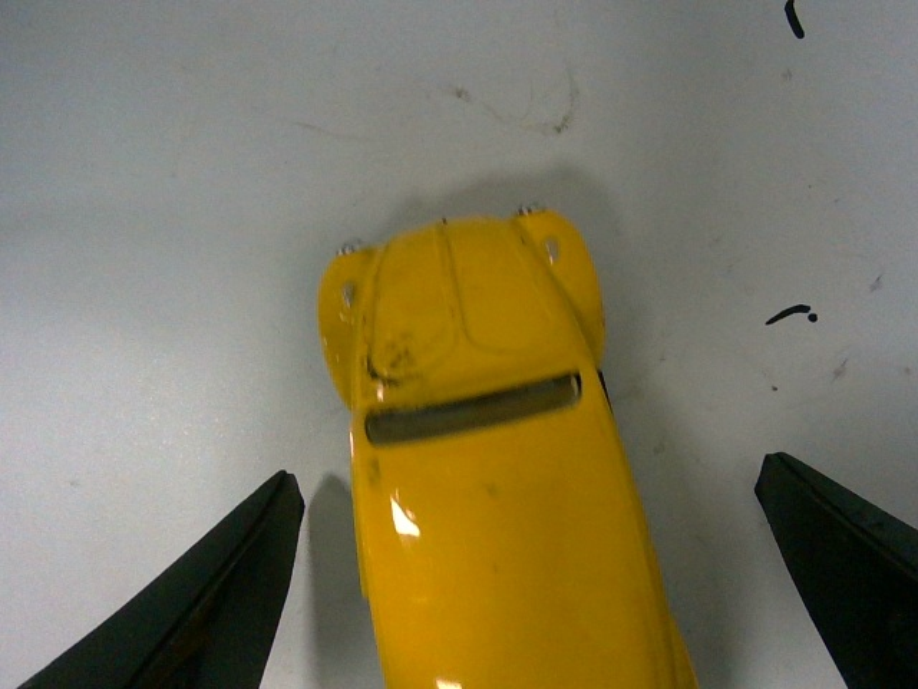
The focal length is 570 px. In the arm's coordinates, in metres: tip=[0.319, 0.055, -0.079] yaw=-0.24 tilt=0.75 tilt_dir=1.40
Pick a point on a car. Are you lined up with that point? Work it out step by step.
Car: pixel (488, 475)
Going straight down, the gripper lands at: (504, 479)
Error right in the image ≈ -0.002 m
Error up in the image ≈ 0.000 m
Image right, in the arm's axes = (cos(yaw), sin(yaw)) = (cos(-0.24), sin(-0.24)) = (0.971, -0.238)
Image up, in the arm's axes = (-sin(yaw), cos(yaw)) = (0.238, 0.971)
Move = error right × image right + error up × image up = -0.002 × (0.971, -0.238) + 0.000 × (0.238, 0.971) = (-0.002, 0.000) m
Goal = tip + move = (0.319, 0.055) + (-0.002, 0.000) = (0.317, 0.055) m
Length of the move = √((-0.002)² + 0.000²) = 0.002 m
Lined up (within 0.02 m)? 0.002 < 0.02, so yes
